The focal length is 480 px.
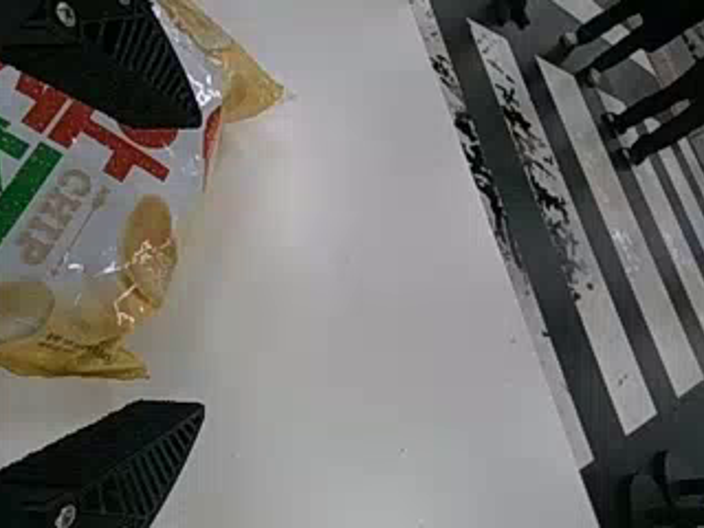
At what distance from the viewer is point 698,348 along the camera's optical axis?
2.907 m

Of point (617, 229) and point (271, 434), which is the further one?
point (617, 229)

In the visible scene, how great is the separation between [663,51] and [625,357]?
4984 millimetres

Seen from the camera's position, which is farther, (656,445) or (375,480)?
(656,445)

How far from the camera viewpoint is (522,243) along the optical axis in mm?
2052

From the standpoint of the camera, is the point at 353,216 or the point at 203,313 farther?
the point at 353,216

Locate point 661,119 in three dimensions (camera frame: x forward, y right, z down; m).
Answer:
(4.604, 3.114, -1.456)

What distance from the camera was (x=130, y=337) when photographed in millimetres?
263

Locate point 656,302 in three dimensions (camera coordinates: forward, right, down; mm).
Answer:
(2752, 1828, 231)

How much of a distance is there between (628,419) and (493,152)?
1.345 m

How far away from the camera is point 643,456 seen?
6.617 feet

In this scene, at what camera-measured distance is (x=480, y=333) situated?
439 millimetres

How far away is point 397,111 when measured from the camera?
0.491 meters

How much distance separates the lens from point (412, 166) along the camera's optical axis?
1.552 ft

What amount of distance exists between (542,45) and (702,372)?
7.800 feet

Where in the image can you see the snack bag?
(80, 240)

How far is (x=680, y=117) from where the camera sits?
3.132 meters

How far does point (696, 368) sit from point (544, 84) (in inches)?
77.91
